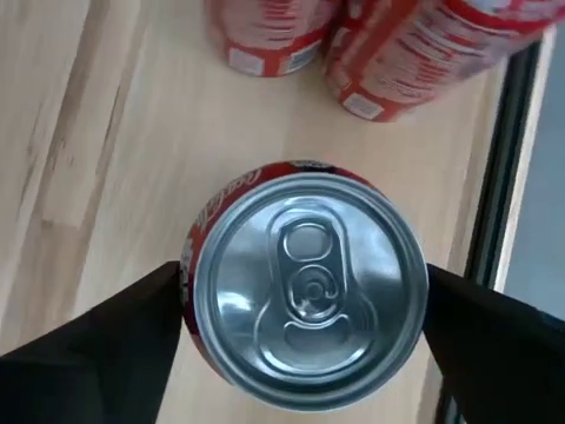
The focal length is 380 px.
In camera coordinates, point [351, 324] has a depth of 9.4cm.
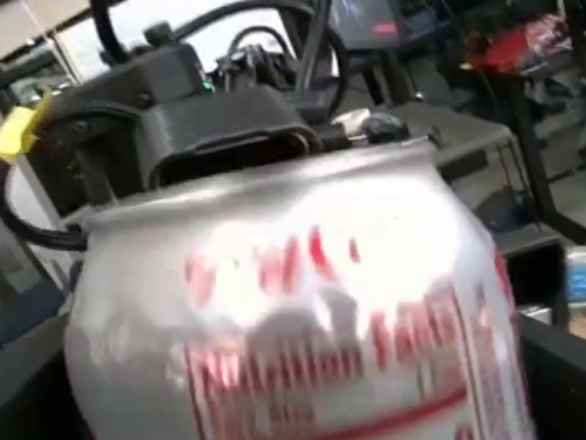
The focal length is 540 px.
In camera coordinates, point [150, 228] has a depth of 6.9cm.
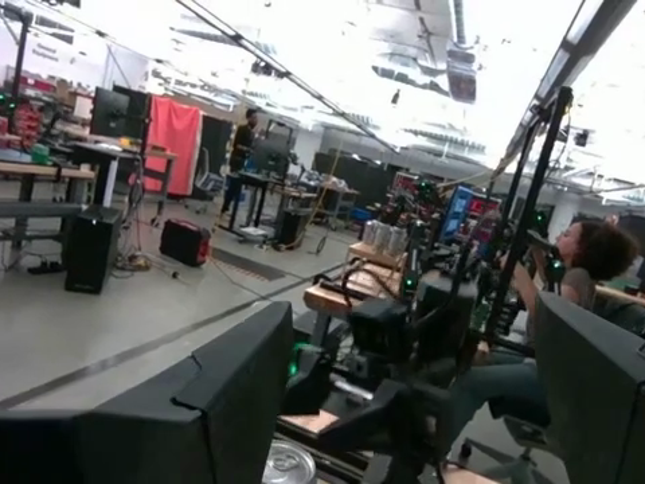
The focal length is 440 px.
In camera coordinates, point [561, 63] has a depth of 245.4cm.
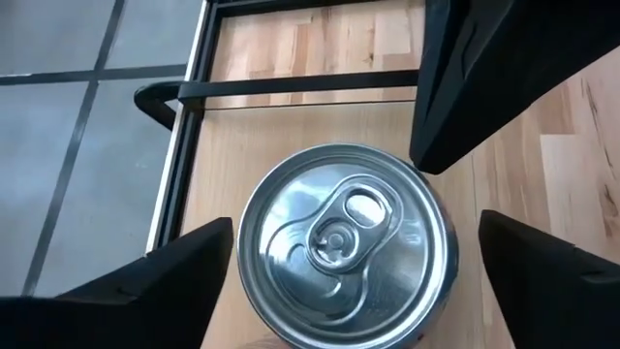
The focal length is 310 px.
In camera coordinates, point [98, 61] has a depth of 177.2cm.
